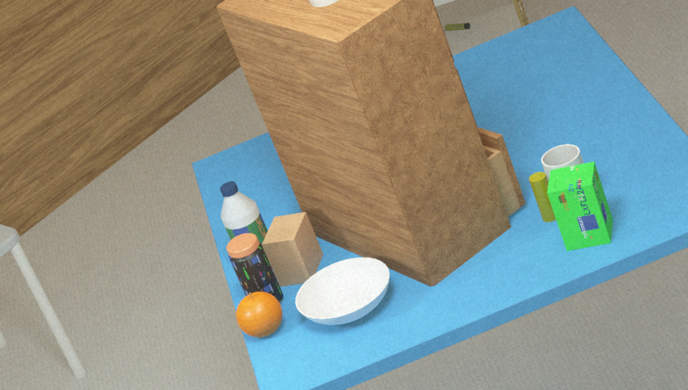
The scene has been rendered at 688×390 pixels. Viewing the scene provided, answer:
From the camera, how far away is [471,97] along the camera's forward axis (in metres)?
3.614

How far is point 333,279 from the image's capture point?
3.189 metres

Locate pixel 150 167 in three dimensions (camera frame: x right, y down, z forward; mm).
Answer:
(-599, -84, 5760)

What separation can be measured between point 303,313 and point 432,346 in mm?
235

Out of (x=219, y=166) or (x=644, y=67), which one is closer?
(x=219, y=166)

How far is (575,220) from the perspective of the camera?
3.027m

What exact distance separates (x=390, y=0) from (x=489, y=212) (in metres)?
0.429

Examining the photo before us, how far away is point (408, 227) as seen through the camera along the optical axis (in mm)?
3053

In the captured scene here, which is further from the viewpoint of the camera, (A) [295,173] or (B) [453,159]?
(A) [295,173]

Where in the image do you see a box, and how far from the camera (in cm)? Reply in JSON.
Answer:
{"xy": [292, 249], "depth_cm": 321.5}

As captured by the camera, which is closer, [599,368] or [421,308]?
[421,308]

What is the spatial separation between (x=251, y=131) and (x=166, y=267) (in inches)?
27.34

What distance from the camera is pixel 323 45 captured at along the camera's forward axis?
2922 mm

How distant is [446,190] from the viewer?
3.076 meters

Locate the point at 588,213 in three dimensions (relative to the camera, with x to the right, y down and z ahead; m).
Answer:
(0.396, 0.030, 3.015)

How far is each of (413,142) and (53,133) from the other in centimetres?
286.4

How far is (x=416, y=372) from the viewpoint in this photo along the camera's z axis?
4.398m

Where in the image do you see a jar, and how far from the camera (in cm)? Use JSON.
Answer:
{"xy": [252, 266], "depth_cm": 316.5}

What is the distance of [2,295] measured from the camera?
5395mm
